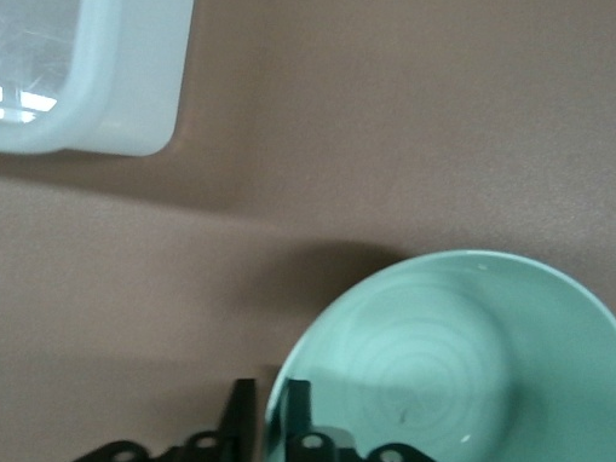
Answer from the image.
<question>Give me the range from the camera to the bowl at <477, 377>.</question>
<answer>approximately 181 mm</answer>
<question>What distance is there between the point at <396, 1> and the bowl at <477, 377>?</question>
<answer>approximately 146 mm</answer>
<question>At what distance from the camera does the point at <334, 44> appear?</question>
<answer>approximately 175 mm</answer>
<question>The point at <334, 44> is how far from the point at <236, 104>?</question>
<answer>approximately 43 mm</answer>
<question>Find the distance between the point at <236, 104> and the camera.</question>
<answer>approximately 173 mm</answer>
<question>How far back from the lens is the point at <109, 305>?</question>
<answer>approximately 172 mm</answer>
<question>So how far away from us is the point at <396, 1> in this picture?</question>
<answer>approximately 177 mm</answer>
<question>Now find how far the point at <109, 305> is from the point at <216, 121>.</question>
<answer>approximately 79 mm</answer>
